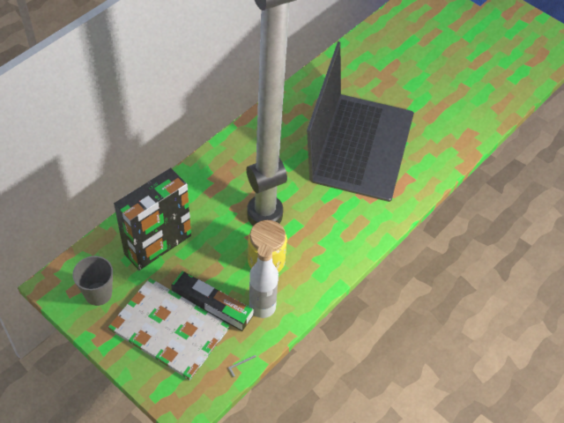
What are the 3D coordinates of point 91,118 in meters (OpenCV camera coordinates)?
(-0.458, -0.223, 2.082)

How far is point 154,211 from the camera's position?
1.85 m

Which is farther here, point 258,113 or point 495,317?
point 495,317

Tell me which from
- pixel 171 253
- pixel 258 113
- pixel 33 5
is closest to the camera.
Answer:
pixel 258 113

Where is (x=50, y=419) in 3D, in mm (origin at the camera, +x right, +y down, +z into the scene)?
(-641, 575, 2405)

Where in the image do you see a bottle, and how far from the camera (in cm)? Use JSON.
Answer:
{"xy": [263, 284], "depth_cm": 180.5}

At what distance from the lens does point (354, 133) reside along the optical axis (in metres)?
2.22

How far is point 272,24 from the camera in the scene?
5.053ft

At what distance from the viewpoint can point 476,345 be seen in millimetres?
2590

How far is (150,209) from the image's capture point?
1836 mm

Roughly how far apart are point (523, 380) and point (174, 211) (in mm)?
1233

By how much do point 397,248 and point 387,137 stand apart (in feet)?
2.11

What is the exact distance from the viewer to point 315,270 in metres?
2.00

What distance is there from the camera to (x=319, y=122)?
6.805ft

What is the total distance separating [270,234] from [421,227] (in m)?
1.03

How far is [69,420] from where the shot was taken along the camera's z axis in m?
2.40

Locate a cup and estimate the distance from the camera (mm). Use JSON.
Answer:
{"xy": [94, 278], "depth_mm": 1938}

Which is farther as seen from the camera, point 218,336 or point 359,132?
point 359,132

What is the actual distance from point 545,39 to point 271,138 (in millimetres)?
1073
